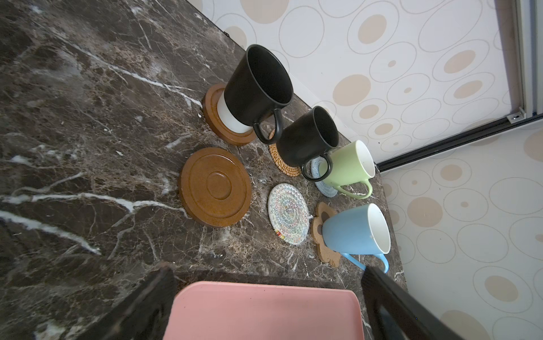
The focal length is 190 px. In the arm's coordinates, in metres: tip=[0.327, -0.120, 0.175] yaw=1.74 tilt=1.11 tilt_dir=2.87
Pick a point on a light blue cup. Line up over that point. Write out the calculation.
Light blue cup: at (355, 230)
Going straight down, the gripper lands at: (166, 279)
Gap right in the picture ≈ 0.273 m
Gap up in the picture ≈ 0.068 m
Picture right, in the arm's axes = (cos(yaw), sin(yaw)) = (cos(1.74), sin(1.74)) = (-0.168, 0.986)
Picture up, in the arm's axes = (-sin(yaw), cos(yaw)) = (-0.986, -0.168)
Move = gap right · picture right + gap up · picture up = 0.273 · (-0.168, 0.986) + 0.068 · (-0.986, -0.168) = (-0.113, 0.258) m
Goal = tip + move = (0.327, -0.120) + (-0.113, 0.258) = (0.214, 0.138) m
Distance to move = √((-0.113)² + 0.258²) = 0.282 m
Lined up before moving (within 0.02 m)? 0.282 ≥ 0.02, so no
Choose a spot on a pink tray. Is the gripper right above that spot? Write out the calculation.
Pink tray: at (223, 310)
Going straight down, the gripper lands at: (166, 279)
Gap right in the picture ≈ 0.071 m
Gap up in the picture ≈ -0.031 m
Picture right, in the arm's axes = (cos(yaw), sin(yaw)) = (cos(1.74), sin(1.74)) = (-0.168, 0.986)
Picture up, in the arm's axes = (-sin(yaw), cos(yaw)) = (-0.986, -0.168)
Move = gap right · picture right + gap up · picture up = 0.071 · (-0.168, 0.986) + (-0.031) · (-0.986, -0.168) = (0.019, 0.075) m
Goal = tip + move = (0.327, -0.120) + (0.019, 0.075) = (0.346, -0.045) m
Distance to move = √(0.019² + 0.075²) = 0.077 m
Lined up (within 0.02 m)? 0.077 ≥ 0.02, so no
